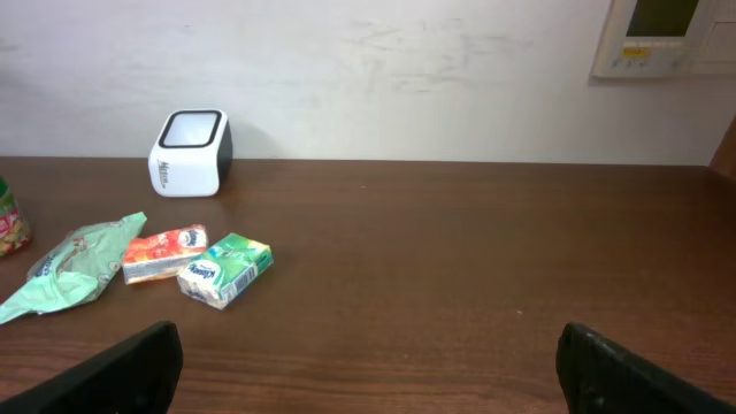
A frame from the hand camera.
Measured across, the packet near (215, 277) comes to 0.073 m.
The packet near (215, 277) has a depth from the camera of 0.326 m.
